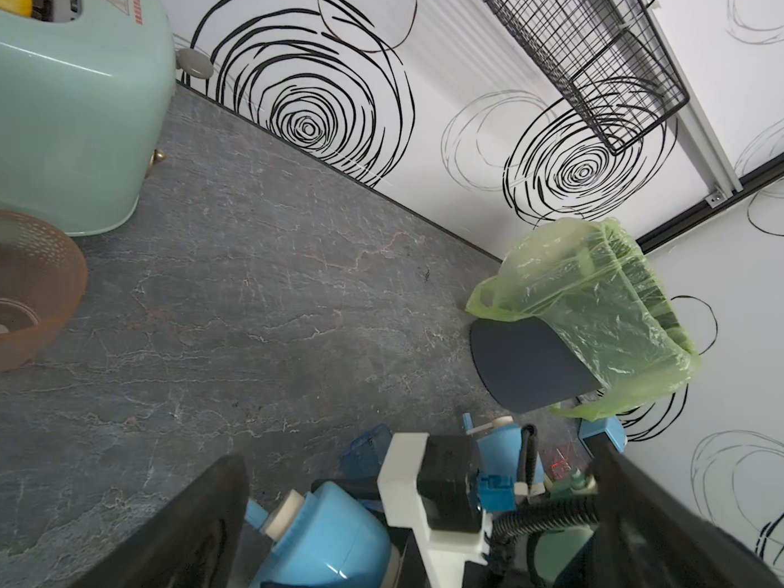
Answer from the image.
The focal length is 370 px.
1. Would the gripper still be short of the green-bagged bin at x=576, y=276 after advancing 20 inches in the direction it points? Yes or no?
No
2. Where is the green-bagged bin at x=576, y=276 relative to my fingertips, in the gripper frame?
Right 7.6 inches; down 5.4 inches; forward 13.2 inches
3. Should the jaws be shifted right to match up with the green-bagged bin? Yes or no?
Yes
